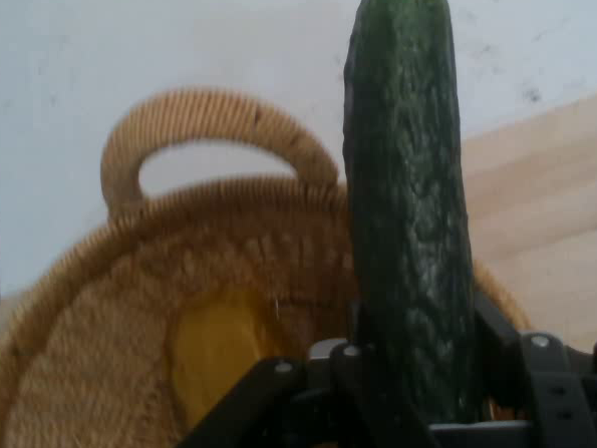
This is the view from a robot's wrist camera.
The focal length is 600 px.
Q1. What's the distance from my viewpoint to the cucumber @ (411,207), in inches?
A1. 5.9 in

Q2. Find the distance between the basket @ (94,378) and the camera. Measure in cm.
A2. 30.6 cm

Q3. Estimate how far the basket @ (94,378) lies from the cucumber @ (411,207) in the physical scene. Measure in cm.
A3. 21.8 cm

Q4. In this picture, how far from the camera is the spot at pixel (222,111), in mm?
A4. 241 mm

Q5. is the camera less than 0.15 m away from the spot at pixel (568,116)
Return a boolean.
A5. false

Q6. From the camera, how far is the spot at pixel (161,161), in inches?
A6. 15.1 in

